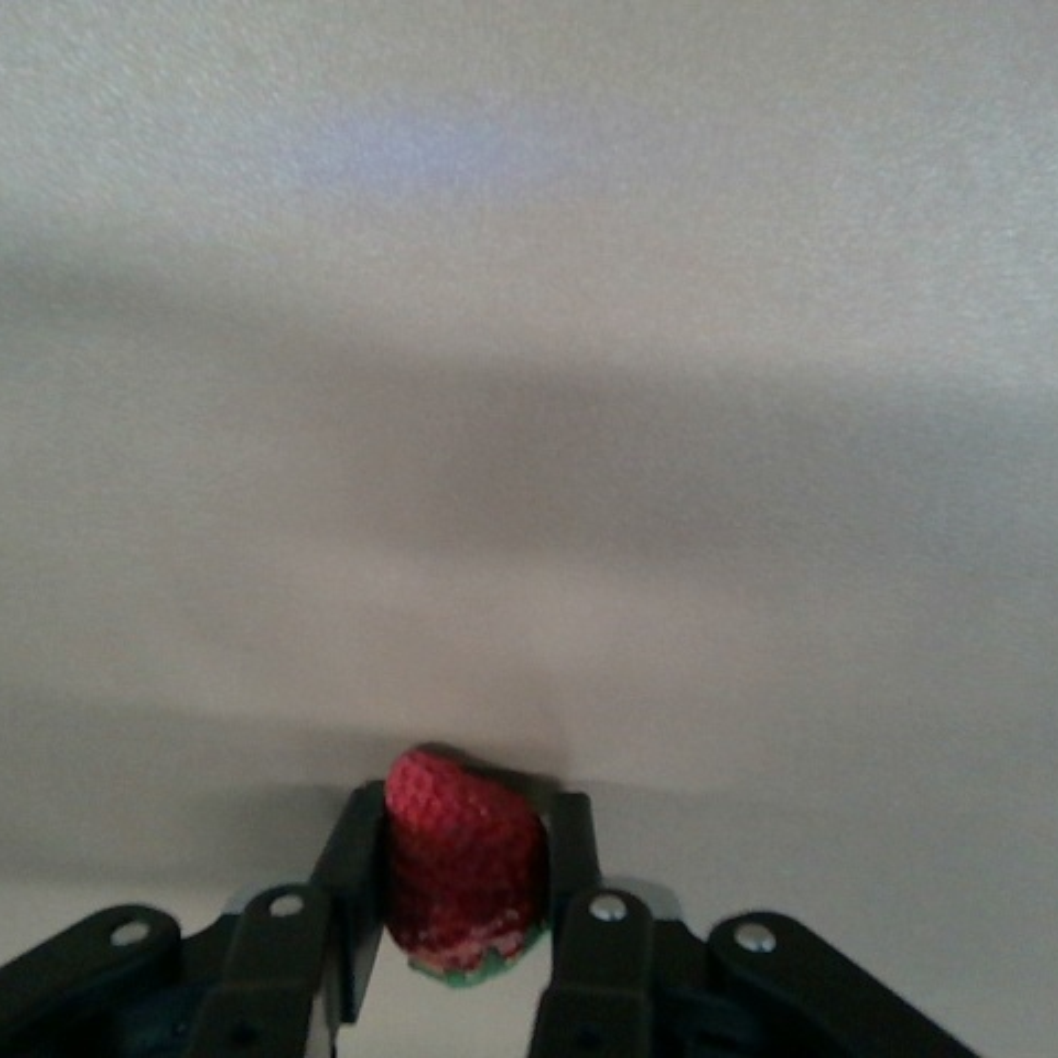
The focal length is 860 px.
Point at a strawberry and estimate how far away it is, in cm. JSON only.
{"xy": [468, 849], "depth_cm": 14.0}
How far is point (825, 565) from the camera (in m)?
0.149
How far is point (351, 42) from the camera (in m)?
0.120
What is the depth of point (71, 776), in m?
0.153
